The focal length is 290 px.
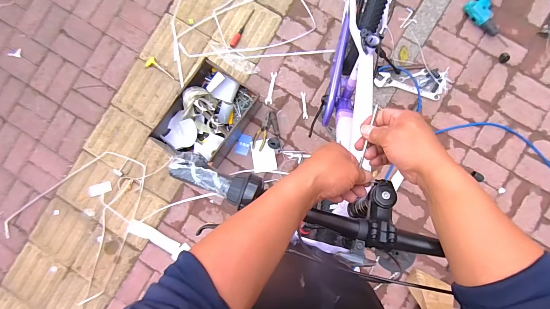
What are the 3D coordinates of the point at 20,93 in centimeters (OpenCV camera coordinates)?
(-121.5, -29.3, 140.6)

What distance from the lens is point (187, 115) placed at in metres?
1.231

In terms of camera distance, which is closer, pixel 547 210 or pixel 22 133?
pixel 547 210

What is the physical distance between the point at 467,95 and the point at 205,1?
1241mm

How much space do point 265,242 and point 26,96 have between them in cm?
164.4

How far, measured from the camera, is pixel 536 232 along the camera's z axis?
3.955 feet

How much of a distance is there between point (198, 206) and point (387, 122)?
1044mm

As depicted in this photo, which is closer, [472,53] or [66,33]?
[472,53]

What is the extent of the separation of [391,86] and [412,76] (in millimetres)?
96

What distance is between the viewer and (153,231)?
1315 mm

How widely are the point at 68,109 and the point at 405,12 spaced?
160.9cm

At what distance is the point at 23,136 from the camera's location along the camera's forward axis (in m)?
1.375

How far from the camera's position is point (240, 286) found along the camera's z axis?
0.299m

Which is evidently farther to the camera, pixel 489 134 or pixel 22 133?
pixel 22 133

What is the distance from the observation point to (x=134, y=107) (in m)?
1.358

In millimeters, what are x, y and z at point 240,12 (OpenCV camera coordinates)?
(-156, -647, 1342)

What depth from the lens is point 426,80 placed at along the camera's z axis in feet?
4.183

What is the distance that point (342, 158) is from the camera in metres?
0.393

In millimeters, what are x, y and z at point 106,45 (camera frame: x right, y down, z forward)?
(-796, -513, 1386)

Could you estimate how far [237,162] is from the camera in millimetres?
1313

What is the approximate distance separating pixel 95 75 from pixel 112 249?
0.803 m
